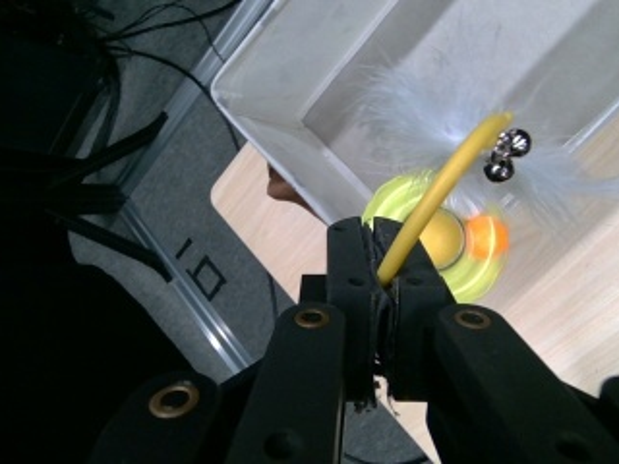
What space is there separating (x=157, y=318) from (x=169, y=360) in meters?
0.275

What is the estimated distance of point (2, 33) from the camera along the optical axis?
1.224 m

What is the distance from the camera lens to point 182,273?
151.6 centimetres

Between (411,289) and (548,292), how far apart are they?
46.4 cm

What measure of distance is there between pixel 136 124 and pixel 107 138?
0.499ft

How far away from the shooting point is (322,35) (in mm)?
474

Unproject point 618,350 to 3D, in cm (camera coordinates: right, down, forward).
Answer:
(34.1, 13.2, 44.3)

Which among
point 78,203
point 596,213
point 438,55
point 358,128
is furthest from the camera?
point 78,203

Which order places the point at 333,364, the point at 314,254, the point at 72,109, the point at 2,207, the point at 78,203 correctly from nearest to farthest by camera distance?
the point at 333,364
the point at 314,254
the point at 2,207
the point at 78,203
the point at 72,109

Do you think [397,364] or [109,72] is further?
[109,72]

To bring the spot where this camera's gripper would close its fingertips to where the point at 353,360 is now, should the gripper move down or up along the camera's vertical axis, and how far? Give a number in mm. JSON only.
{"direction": "down", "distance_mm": 19}

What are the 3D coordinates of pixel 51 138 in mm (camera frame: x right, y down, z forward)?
(-931, -340, 1558)

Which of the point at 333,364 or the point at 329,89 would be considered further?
the point at 329,89

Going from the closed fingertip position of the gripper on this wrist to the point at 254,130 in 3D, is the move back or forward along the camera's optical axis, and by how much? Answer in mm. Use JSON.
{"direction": "forward", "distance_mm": 308}

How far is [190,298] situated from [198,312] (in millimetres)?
56

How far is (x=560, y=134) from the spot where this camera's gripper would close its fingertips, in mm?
436

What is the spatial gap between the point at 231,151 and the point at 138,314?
624mm

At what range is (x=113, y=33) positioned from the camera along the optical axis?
1560 millimetres

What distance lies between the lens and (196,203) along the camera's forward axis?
146.2 cm

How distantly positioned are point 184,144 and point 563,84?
1249 millimetres

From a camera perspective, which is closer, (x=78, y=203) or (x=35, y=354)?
(x=35, y=354)

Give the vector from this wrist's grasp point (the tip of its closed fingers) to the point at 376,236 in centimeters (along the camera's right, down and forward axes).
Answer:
(0.6, -0.6, 1.9)

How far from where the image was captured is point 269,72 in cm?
45.4

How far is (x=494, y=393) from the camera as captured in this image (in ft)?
0.178

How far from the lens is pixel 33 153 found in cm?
143.6

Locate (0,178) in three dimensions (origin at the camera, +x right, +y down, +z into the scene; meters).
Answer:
(-0.897, -0.155, 1.262)

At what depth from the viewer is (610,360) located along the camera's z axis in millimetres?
447
